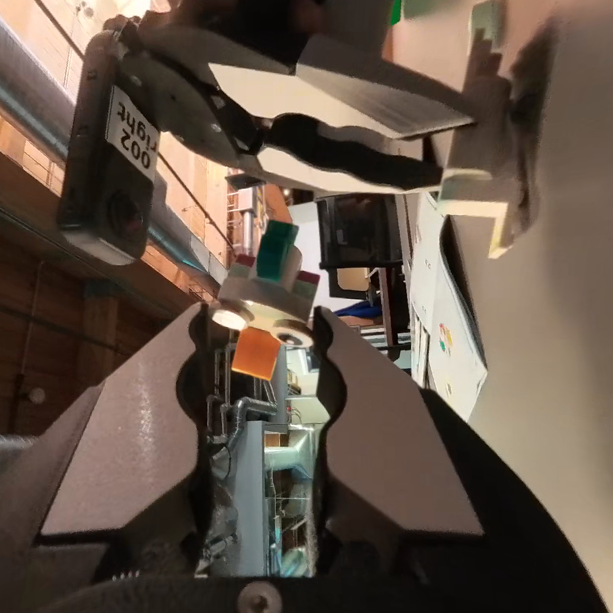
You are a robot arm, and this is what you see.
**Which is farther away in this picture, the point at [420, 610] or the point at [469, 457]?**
point at [469, 457]

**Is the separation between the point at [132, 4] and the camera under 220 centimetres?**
no

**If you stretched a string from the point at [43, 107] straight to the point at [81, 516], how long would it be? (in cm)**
309.4

